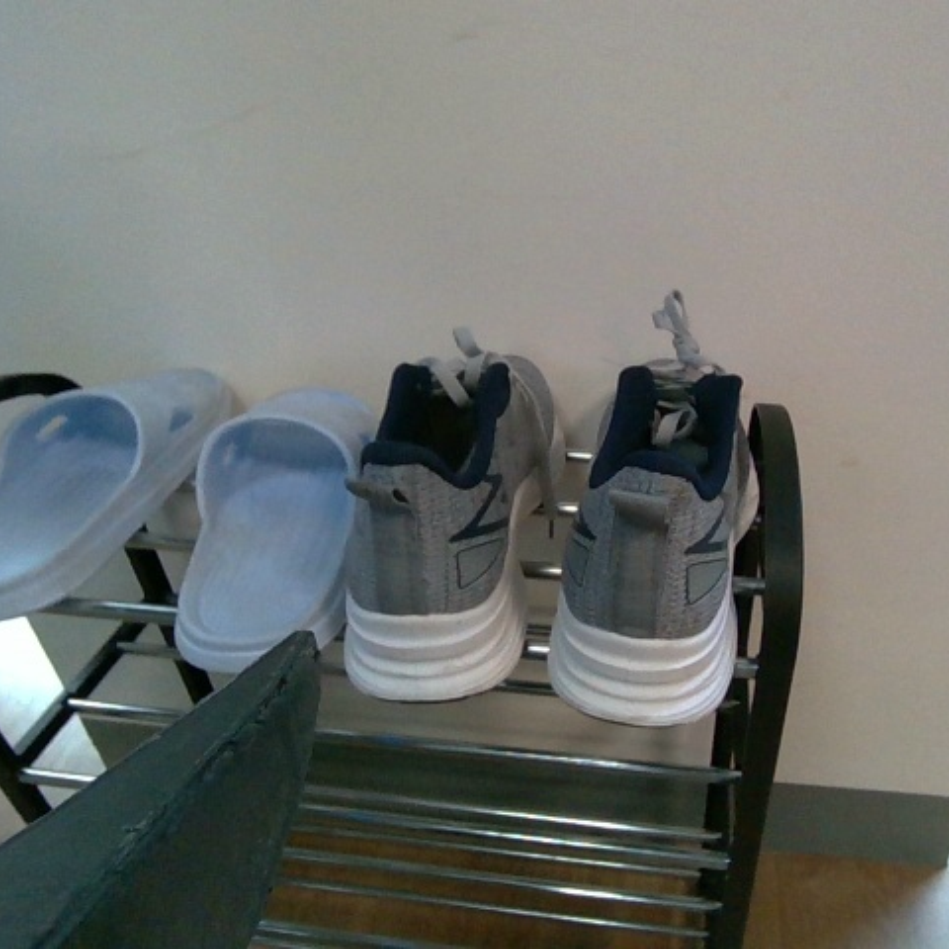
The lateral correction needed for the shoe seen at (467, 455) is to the left.
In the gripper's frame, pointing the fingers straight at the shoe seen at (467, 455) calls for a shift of 65 mm left and 109 mm down.
